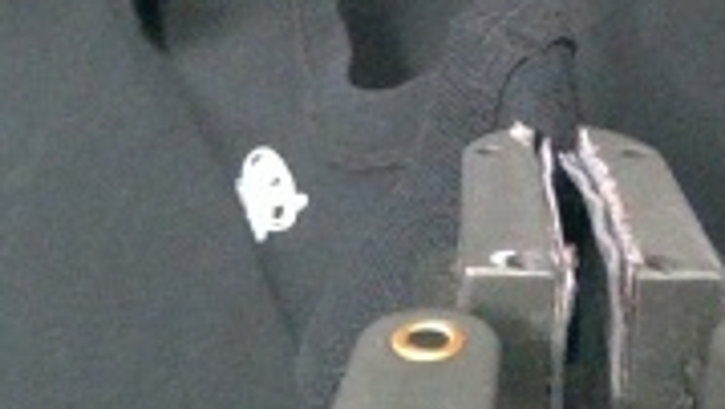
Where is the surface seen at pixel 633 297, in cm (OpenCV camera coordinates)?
(2.3, 0.8, 7.4)

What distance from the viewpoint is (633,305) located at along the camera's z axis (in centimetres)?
7.4

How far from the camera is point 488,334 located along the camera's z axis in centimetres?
7.0

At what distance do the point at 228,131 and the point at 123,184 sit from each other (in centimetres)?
4.5

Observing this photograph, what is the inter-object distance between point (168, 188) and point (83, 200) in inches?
1.00

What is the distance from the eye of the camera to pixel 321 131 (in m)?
0.19

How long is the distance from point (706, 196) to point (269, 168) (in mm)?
96

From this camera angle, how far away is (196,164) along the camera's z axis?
0.24 meters

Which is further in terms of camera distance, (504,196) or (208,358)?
(208,358)

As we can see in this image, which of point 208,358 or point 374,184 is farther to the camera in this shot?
point 208,358

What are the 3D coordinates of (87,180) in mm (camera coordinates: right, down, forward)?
(-74, -7, 249)

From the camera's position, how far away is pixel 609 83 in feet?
0.66

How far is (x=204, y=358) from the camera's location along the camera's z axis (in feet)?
0.68

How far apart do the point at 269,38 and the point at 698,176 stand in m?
0.10

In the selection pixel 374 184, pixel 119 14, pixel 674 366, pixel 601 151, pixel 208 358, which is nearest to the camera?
pixel 674 366

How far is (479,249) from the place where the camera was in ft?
0.26

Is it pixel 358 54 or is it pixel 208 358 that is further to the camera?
pixel 358 54

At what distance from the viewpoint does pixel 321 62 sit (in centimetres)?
20.0

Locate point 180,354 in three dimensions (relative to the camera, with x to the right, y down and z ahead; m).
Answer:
(-0.041, 0.034, 0.210)

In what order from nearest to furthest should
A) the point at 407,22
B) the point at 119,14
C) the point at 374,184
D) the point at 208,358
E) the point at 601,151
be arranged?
the point at 601,151 < the point at 374,184 < the point at 208,358 < the point at 407,22 < the point at 119,14

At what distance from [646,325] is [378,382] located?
0.02m

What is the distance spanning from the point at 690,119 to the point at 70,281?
0.514ft

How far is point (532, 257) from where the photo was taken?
78mm
